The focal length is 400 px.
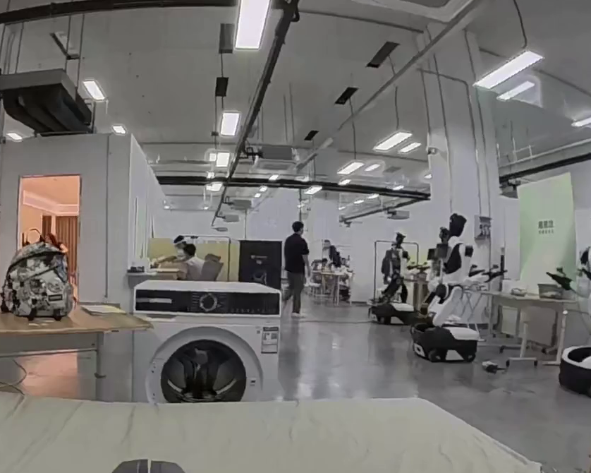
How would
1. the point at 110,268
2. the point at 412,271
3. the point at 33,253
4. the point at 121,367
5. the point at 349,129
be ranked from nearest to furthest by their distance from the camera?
the point at 33,253 < the point at 121,367 < the point at 110,268 < the point at 412,271 < the point at 349,129

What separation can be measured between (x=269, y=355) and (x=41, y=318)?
2.962 ft

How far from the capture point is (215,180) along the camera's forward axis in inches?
319.47

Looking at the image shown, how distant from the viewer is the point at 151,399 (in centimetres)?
144.9

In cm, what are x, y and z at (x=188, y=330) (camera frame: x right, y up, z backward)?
(-40.6, -36.5, -148.7)

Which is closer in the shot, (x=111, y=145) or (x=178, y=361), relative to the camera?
(x=178, y=361)

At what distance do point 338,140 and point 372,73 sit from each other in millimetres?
1811

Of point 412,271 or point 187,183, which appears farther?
point 187,183

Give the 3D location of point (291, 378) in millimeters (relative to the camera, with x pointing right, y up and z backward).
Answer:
(10, -1281, -3564)

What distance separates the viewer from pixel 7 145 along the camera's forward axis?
18.474 feet

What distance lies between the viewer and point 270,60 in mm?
5256

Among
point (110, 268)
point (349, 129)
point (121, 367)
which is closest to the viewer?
point (121, 367)

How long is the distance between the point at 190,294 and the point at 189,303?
0.037 meters

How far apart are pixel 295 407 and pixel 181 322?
0.637 m

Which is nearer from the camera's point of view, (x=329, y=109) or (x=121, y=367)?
(x=121, y=367)

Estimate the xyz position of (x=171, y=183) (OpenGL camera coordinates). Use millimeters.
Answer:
(-2495, 1134, -7987)

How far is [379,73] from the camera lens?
8.783 metres

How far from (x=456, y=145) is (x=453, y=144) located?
0.055 m

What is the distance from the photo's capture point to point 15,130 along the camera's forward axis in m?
5.755

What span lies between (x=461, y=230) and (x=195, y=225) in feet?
17.649

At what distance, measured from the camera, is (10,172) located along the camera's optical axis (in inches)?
220.65

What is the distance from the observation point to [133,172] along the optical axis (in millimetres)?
6427

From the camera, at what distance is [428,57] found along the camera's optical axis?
6354 millimetres
